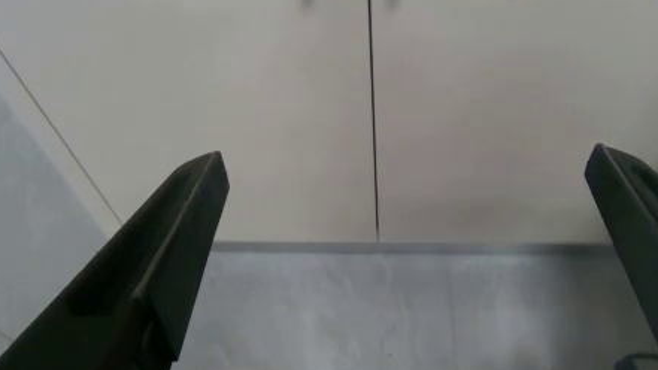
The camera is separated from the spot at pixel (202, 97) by 60.3 centimeters.
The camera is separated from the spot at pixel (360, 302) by 89.3 centimeters.
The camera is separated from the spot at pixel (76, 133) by 67.3 centimeters.
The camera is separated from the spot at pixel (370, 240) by 81.5 centimeters.
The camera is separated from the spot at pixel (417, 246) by 93.7 centimeters.
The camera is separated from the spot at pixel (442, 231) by 78.6 centimeters.
